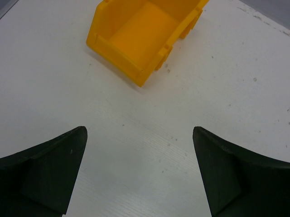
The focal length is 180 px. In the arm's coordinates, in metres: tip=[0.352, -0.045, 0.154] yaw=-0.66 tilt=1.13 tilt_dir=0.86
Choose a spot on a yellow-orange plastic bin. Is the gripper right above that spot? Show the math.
Yellow-orange plastic bin: pixel (140, 36)
Going straight down, the gripper lands at: (130, 150)
Gap right in the image ≈ 0.012 m
Gap up in the image ≈ 0.213 m
Image right, in the arm's axes = (cos(yaw), sin(yaw)) = (cos(-0.66), sin(-0.66)) = (0.790, -0.613)
Image up, in the arm's axes = (-sin(yaw), cos(yaw)) = (0.613, 0.790)
Move = gap right × image right + gap up × image up = 0.012 × (0.790, -0.613) + 0.213 × (0.613, 0.790) = (0.140, 0.161) m
New position = tip + move = (0.352, -0.045) + (0.140, 0.161) = (0.492, 0.116) m
Distance to move = √(0.140² + 0.161²) = 0.213 m
Lined up (within 0.02 m)? 0.213 ≥ 0.02, so no
